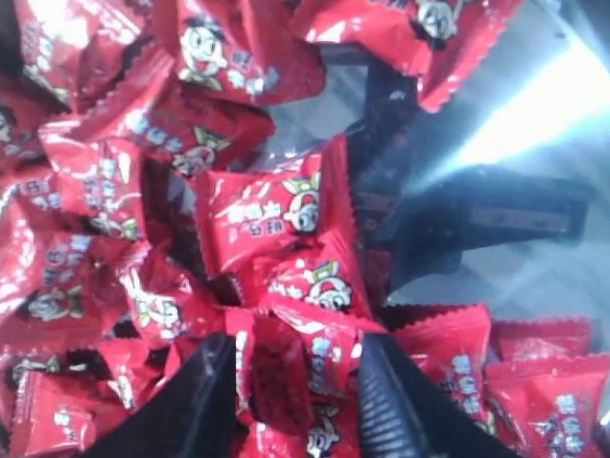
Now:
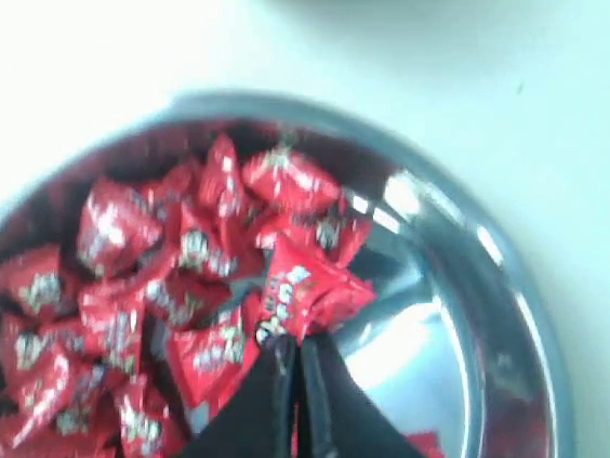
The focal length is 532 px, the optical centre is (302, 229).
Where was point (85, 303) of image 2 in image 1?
[52, 143]
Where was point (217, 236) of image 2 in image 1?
[241, 30]
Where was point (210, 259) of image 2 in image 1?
[230, 70]
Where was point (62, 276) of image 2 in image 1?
[4, 103]
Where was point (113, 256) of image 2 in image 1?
[73, 68]
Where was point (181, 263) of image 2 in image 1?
[183, 77]
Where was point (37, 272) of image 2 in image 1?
out of view
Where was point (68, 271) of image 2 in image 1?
[15, 94]
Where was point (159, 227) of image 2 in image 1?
[140, 18]
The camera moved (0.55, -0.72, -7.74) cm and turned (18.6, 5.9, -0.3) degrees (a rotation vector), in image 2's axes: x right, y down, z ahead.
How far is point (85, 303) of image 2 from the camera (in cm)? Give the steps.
In image 1: (52, 143)
Lens distortion: small
Without the rotation = (52, 143) rotated by (-18.6, -5.9, 0.3) degrees = (-19, 316)
Shift in x = -19 - 85 = -104 px
Pixels from centre = -19 - 302 = -321 px
Depth = (focal length · move right - pixels from centre · move ahead) / shift = (532 · 0.55 - (-321) · (-7.74)) / (-104) = (292.6 - 2484.54) / (-104) = -2191.94 / (-104) = 21.1 cm
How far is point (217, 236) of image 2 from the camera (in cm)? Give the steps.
In image 1: (241, 30)
Lens distortion: small
Without the rotation = (241, 30) rotated by (-18.6, -5.9, 0.3) degrees = (190, 209)
Shift in x = 190 - 217 = -27 px
Pixels from centre = 190 - 302 = -112 px
Depth = (focal length · move right - pixels from centre · move ahead) / shift = (532 · 0.55 - (-112) · (-7.74)) / (-27) = (292.6 - 866.88) / (-27) = -574.28 / (-27) = 21.3 cm
